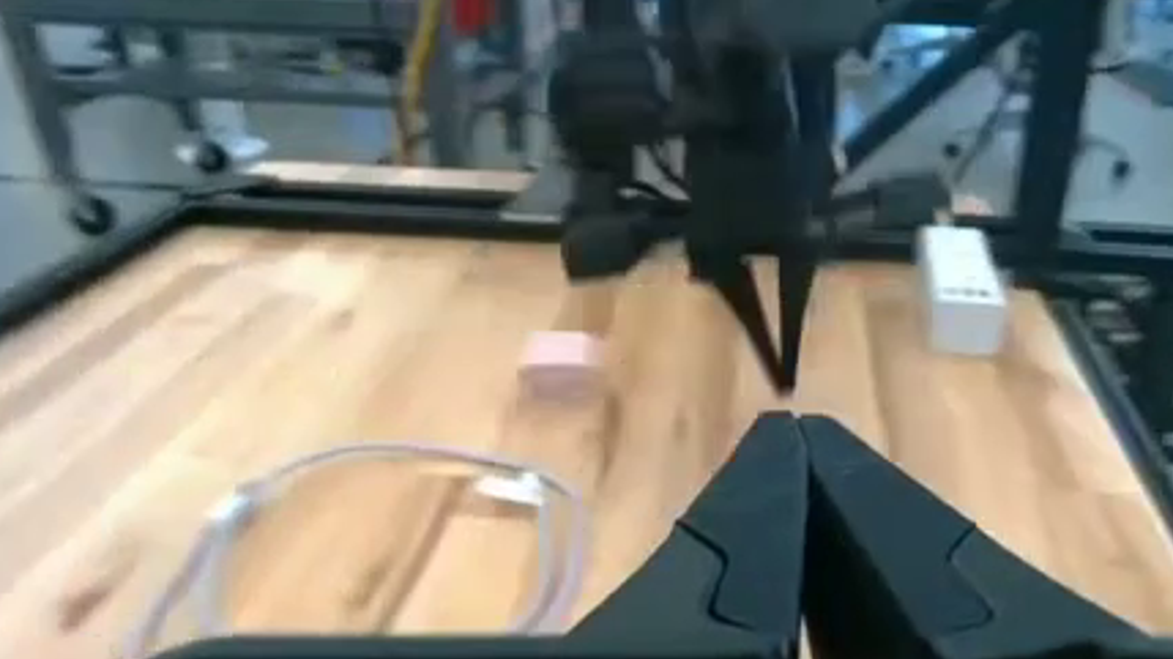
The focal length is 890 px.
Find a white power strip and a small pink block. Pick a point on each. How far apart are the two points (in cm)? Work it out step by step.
White power strip: at (952, 258), depth ≈ 64.3 cm
Small pink block: at (564, 354), depth ≈ 54.0 cm
Gap in the image plane ≈ 27.1 cm
Depth gap = 64.3 − 54.0 = 10.3 cm
Total distance = √(gap in the image plane² + depth gap²) = √(27.1² + 10.3²) = 29.0 cm
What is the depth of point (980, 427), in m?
0.519
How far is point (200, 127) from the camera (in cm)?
330.7
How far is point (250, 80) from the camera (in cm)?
297.0
